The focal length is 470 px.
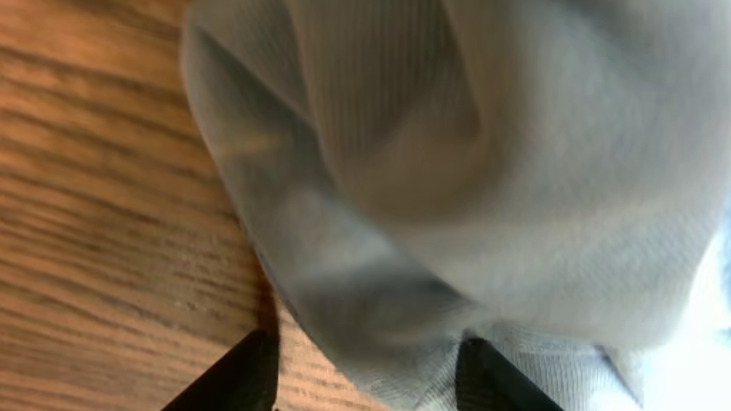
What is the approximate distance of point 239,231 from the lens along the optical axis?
0.290ft

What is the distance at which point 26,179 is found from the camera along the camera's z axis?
0.273 feet

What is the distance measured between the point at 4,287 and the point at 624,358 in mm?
124

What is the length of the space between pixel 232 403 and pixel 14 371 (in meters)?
0.06

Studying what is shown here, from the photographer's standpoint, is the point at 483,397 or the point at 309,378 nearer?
the point at 483,397

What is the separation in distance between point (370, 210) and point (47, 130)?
5.8 cm

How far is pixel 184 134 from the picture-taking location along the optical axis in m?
0.08

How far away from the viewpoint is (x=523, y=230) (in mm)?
68

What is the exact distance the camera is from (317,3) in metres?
0.06

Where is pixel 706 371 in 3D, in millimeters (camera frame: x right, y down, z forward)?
(72, 35, 97)

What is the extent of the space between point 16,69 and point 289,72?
47 millimetres

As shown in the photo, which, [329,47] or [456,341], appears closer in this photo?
[329,47]

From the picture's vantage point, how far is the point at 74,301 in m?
0.09

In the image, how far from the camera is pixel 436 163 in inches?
2.66

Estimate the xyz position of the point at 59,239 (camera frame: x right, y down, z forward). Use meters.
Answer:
(-0.058, 0.006, 0.088)

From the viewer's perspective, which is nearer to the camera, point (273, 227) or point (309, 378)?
point (273, 227)

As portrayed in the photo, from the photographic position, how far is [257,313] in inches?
3.75

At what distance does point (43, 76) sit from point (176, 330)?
53mm

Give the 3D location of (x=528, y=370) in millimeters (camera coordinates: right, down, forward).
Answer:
(33, 33, 94)

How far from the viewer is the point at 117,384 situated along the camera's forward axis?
101 millimetres

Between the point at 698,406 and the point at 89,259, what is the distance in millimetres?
132
